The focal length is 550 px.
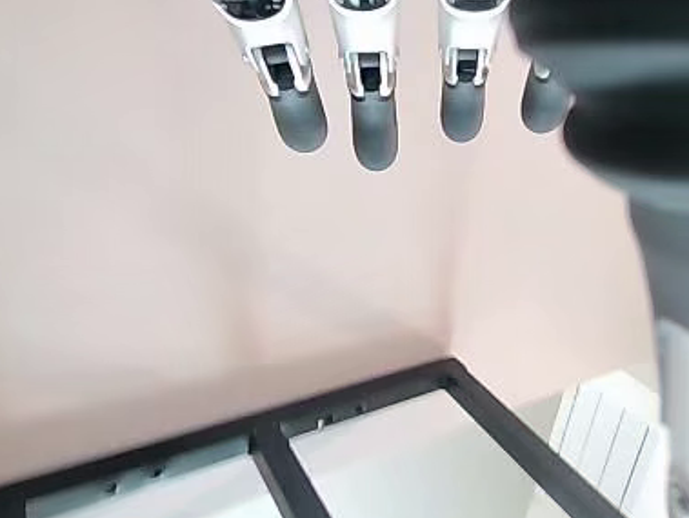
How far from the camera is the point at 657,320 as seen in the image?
7.5 cm

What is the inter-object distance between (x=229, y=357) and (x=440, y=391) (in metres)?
0.245

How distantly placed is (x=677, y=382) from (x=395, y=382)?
510 mm

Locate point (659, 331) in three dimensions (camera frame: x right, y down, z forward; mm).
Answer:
(45, 10, 74)

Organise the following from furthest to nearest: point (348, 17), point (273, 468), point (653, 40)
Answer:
point (273, 468) > point (348, 17) > point (653, 40)

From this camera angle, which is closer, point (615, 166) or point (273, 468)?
point (615, 166)

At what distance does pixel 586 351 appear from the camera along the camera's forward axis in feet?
2.644

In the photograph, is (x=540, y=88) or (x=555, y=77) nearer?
(x=555, y=77)

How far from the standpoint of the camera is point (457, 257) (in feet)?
1.851

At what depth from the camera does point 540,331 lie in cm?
71.3

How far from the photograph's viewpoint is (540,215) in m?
0.615

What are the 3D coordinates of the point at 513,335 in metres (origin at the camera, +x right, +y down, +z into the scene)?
(0.216, 0.096, 0.681)

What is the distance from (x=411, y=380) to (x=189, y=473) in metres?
0.223

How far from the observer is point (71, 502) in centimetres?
40.6

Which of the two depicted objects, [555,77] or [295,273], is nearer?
[555,77]

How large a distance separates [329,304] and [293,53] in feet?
1.242

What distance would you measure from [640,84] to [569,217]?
25.68 inches

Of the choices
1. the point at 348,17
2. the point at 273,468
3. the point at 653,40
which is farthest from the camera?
the point at 273,468

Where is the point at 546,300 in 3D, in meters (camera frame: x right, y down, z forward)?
(0.264, 0.054, 0.693)

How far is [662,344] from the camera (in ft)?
0.221

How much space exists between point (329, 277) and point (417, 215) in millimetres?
102

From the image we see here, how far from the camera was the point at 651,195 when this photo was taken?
5.2 cm

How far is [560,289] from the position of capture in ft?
2.290
